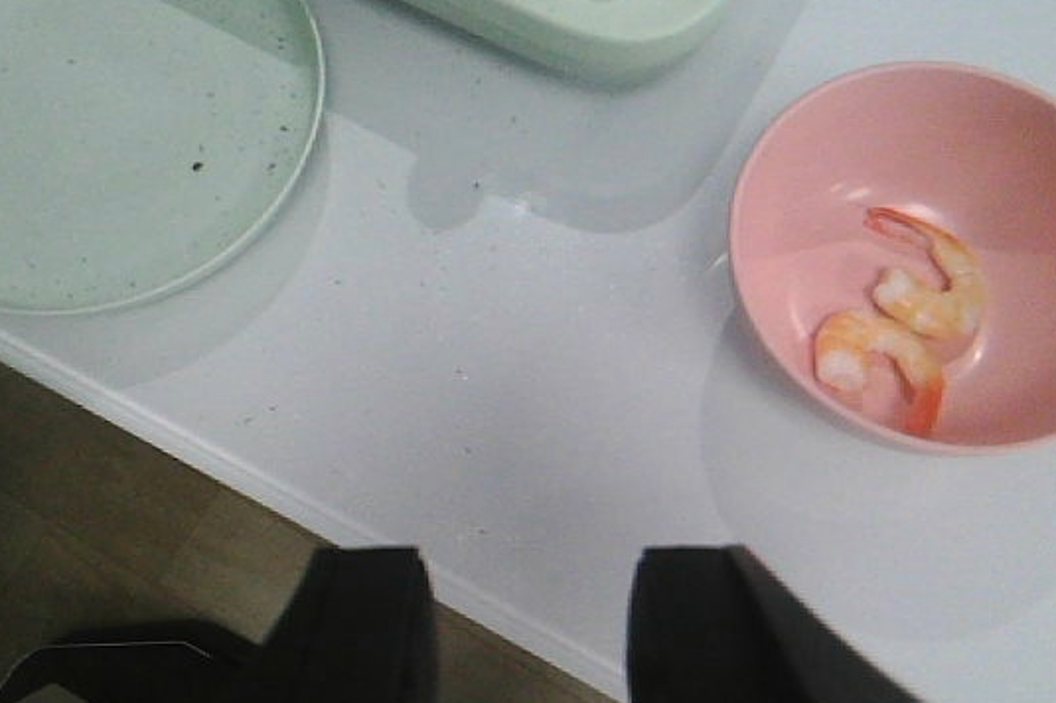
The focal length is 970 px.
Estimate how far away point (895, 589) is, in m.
0.334
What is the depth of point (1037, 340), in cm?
33.5
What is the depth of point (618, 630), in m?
0.331
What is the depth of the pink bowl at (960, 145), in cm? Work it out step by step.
Actual size: about 12.8 cm
Opposite edges: (938, 64), (938, 449)
Apparent size = 449 - 64 = 385 px
Distance = focal length * actual size / apparent size = 970 * 12.8 / 385 = 32.2 cm
